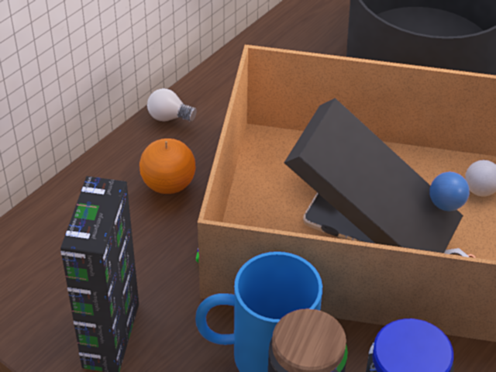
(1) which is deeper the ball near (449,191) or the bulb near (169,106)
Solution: the bulb
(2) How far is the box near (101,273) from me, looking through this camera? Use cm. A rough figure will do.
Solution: 96 cm
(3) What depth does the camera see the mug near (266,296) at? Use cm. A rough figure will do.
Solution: 108 cm
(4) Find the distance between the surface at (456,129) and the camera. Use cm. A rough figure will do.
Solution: 126 cm
